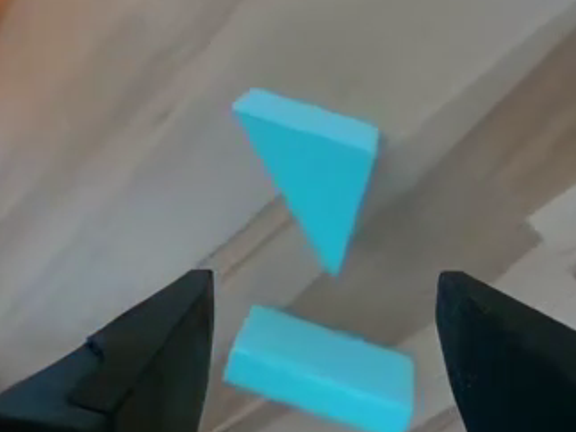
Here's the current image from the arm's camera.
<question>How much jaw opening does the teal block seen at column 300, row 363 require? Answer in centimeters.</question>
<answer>3.0</answer>
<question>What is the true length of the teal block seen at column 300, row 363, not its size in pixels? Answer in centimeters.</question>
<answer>5.9</answer>
